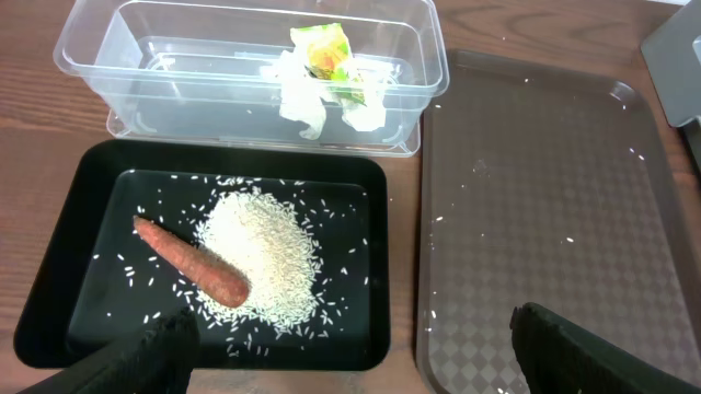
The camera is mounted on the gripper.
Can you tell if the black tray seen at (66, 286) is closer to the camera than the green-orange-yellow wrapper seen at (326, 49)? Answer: yes
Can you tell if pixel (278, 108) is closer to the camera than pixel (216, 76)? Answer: no
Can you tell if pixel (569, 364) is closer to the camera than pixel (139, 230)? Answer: yes
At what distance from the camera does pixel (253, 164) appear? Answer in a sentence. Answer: Pixel (253, 164) appears at a camera distance of 14 in.
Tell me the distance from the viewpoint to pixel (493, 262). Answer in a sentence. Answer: Pixel (493, 262) has a depth from the camera of 14 in.
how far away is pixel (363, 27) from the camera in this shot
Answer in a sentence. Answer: The depth of pixel (363, 27) is 15 in.
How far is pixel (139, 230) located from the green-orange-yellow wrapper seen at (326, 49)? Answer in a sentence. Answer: Between pixel (139, 230) and the green-orange-yellow wrapper seen at (326, 49), the distance is 10 in.
